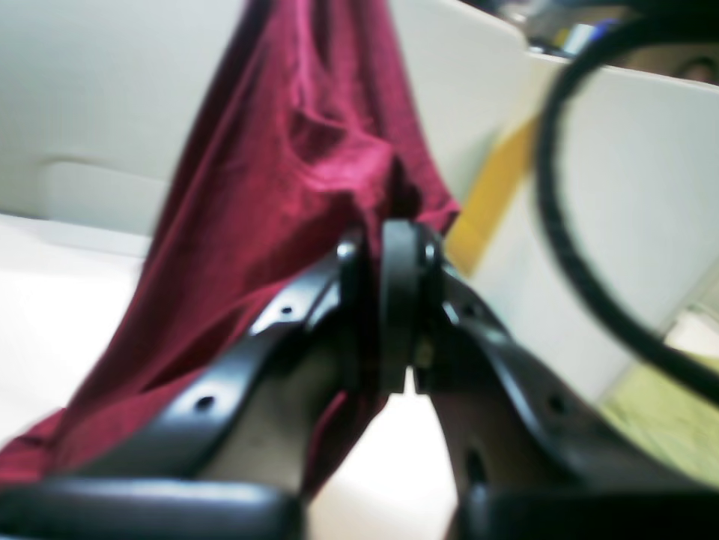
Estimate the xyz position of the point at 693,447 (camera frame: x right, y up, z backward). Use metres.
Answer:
(0.494, -0.262, -0.567)

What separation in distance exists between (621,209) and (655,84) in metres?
0.165

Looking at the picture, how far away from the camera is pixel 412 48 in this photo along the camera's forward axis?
560mm

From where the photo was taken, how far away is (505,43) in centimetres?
58.2

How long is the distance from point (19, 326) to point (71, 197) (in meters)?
0.248

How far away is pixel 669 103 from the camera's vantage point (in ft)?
1.590

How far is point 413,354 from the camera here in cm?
10.2

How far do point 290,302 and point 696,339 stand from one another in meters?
1.177

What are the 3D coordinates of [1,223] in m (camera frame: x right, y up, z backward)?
(-0.504, 0.066, -0.595)

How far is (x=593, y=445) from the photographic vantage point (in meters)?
0.053

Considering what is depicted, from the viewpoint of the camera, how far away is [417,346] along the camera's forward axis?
0.332ft

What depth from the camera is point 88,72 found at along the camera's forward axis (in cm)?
53.0

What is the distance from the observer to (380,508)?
14.52 inches

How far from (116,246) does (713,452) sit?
938mm

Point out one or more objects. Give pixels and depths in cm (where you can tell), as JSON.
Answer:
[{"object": "black cable", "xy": [567, 247]}, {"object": "yellow strip", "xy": [492, 195], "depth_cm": 82.1}, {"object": "t-shirt", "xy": [281, 173]}]

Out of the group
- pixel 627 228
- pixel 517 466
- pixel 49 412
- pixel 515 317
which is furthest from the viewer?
pixel 515 317

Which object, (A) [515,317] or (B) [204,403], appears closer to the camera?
(B) [204,403]

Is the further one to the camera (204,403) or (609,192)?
(609,192)
